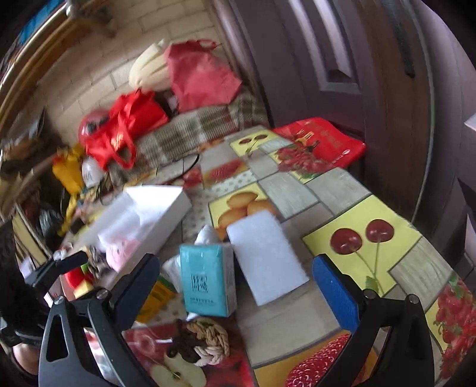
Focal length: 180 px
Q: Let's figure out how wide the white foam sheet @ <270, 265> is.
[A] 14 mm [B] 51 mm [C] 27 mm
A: B
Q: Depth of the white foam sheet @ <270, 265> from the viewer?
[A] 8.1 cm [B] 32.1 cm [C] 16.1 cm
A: C
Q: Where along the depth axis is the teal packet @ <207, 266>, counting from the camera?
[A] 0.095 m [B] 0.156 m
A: B
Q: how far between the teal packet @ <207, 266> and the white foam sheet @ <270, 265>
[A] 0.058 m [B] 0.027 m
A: A
